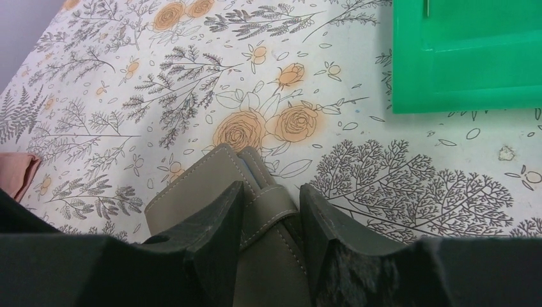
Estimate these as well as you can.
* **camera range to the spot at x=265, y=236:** 13.9 cm
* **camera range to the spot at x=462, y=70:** 10.9 cm
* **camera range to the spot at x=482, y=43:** 10.5 cm
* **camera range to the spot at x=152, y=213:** 16.8 cm
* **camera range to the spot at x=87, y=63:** 30.1 cm
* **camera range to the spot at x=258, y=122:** 18.5 cm
